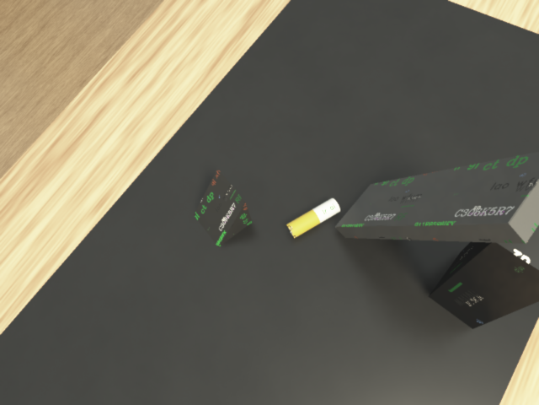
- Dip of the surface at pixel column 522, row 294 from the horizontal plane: 90°
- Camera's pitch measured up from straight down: 25°
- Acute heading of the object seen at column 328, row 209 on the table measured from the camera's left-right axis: 30°
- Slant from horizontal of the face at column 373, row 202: 59°
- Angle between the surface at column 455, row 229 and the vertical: 1°
